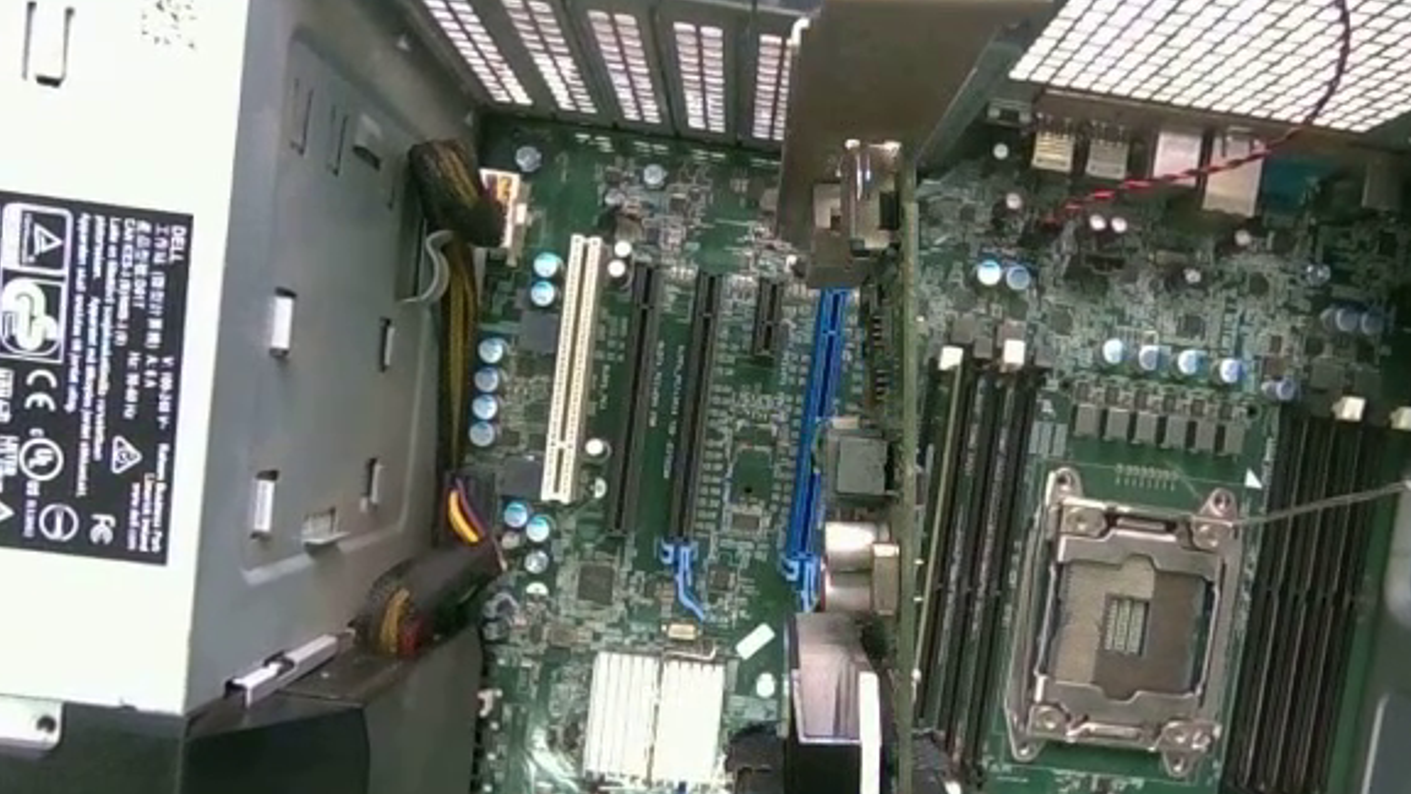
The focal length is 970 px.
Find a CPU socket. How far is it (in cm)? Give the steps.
Position in the image: (1128, 596)
Edge pixels: (1108, 747), (1138, 506)
Span in the image = sqrt((1138 - 1108)^2 + (747 - 506)^2) = 243 px
Actual span: about 8.4 cm
Depth = focal length * actual span / span in the image = 970 * 8.4 / 243 = 33.5 cm
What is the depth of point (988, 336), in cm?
32.5
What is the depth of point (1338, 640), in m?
0.33
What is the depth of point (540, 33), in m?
0.24
